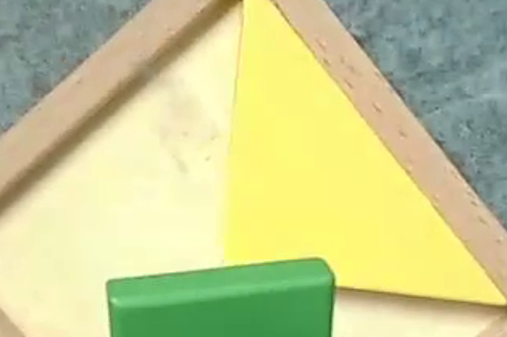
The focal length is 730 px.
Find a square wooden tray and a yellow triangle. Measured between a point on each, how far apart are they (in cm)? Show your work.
Square wooden tray: at (99, 191), depth ≈ 18.3 cm
Yellow triangle: at (318, 187), depth ≈ 17.1 cm
Gap in the image plane ≈ 5.3 cm
Depth gap = 18.3 - 17.1 = 1.2 cm
Distance = sqrt(gap in the image plane^2 + depth gap^2) = sqrt(5.3^2 + 1.2^2) = 5.4 cm
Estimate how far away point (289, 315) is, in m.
0.119
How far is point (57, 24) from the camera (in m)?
0.182
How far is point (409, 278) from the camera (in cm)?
17.2
